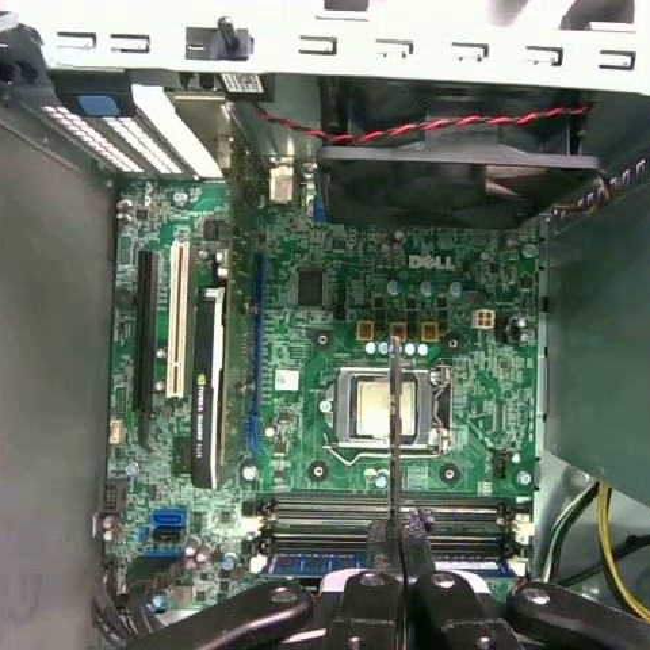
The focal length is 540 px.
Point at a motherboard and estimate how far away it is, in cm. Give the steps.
Location: (259, 317)
Edges: (112, 377), (533, 405)
Span in pixels = √((533 - 112)² + (405 - 377)²) = 422 px
Real span ≈ 24.2 cm
Depth = focal length · real span / span in pixels = 540 · 24.2 / 422 = 31.0 cm
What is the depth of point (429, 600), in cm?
10.0
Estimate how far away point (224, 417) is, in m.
0.23
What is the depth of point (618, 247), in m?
0.24
